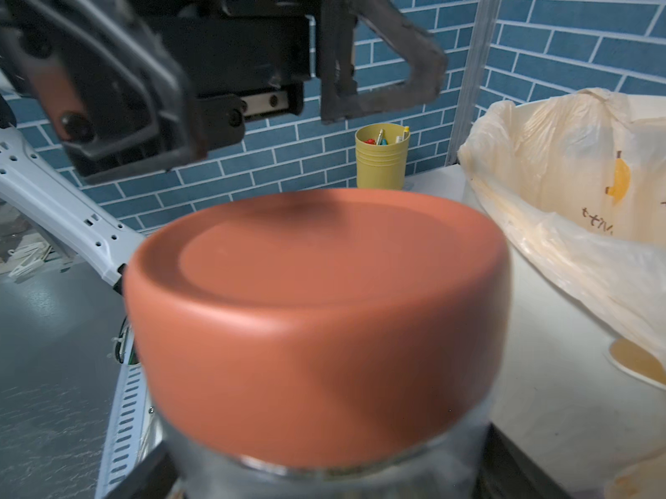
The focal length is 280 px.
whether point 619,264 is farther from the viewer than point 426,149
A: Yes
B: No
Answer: B
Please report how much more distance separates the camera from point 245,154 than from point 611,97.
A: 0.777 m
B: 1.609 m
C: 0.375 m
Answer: C
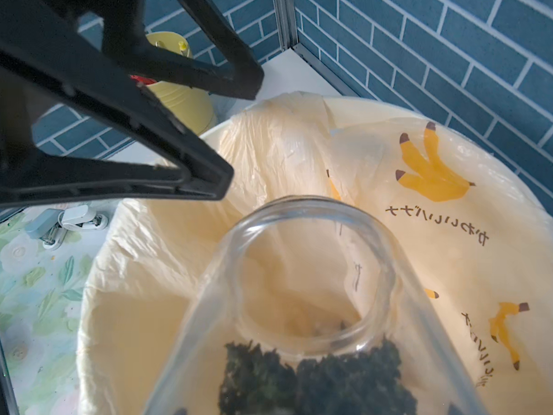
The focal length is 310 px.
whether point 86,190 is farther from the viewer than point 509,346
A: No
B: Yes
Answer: A
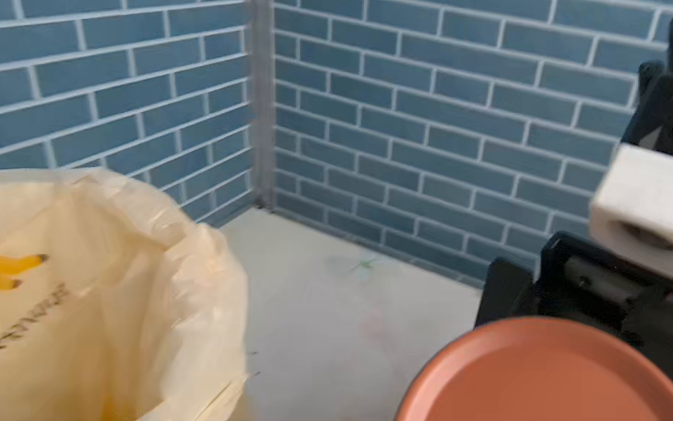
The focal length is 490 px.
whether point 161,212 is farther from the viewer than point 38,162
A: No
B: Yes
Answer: A
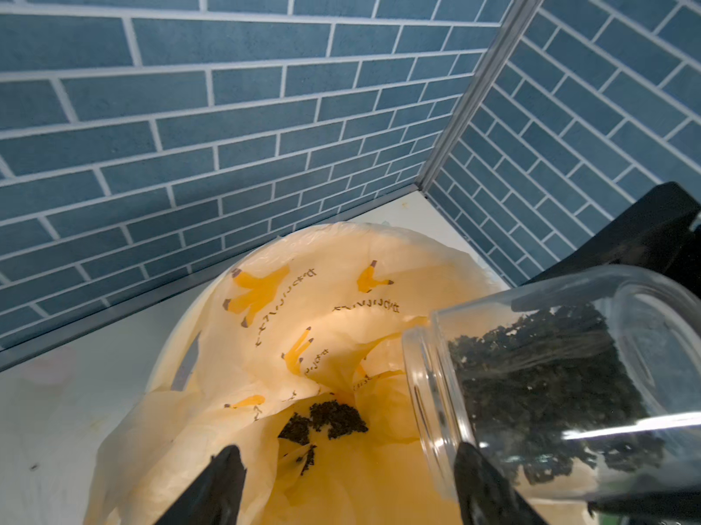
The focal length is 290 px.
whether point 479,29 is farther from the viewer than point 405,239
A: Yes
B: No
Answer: A
